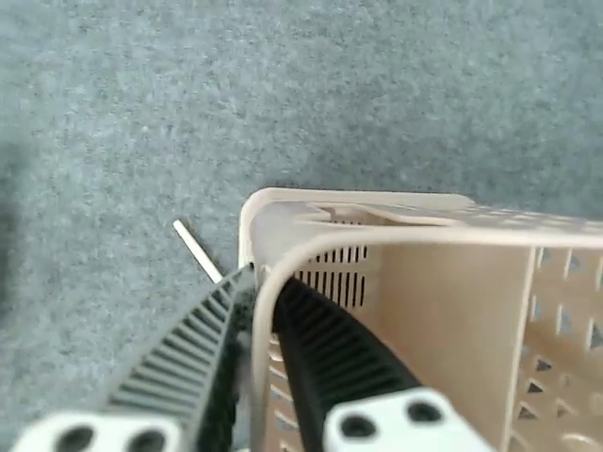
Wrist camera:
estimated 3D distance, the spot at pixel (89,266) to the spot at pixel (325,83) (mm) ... 165
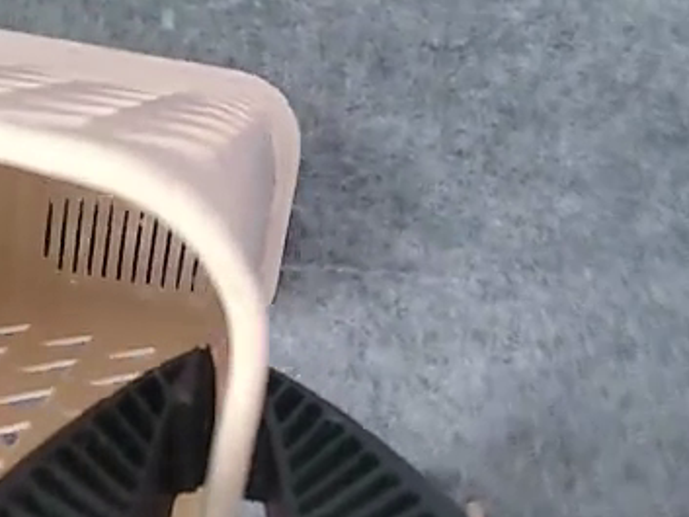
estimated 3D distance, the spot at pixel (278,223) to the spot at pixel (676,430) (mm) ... 121
